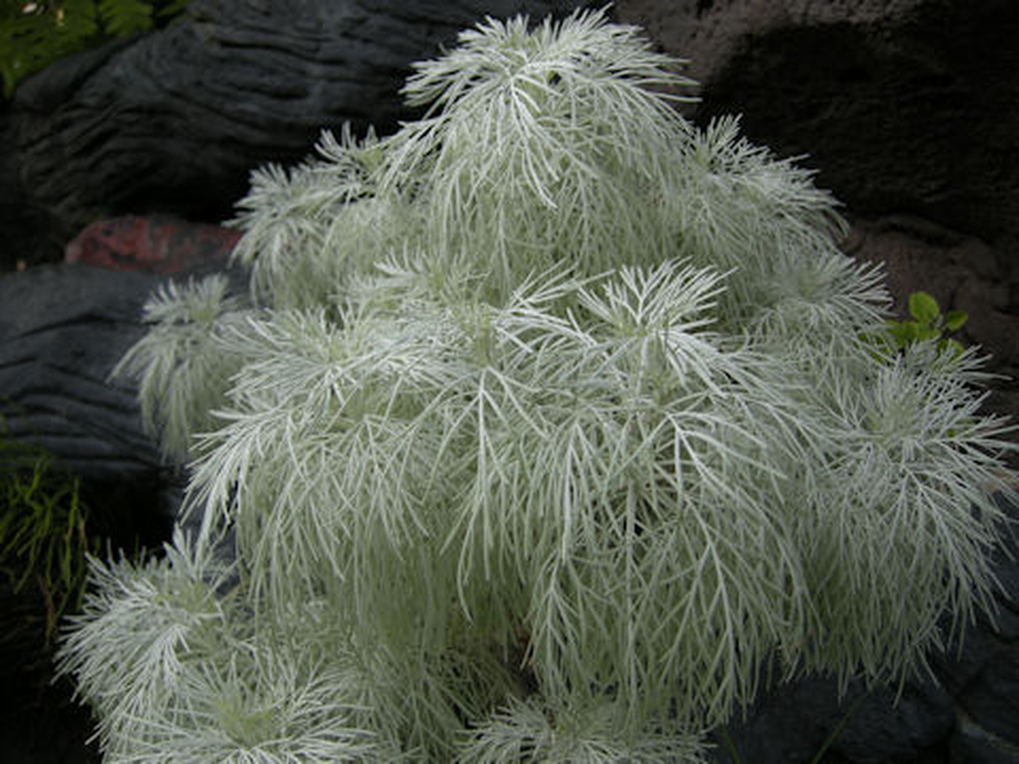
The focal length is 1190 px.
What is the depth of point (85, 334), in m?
1.012
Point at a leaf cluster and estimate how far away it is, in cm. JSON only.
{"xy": [928, 325], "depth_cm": 77.1}
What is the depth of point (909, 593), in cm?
59.2
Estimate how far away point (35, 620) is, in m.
0.903
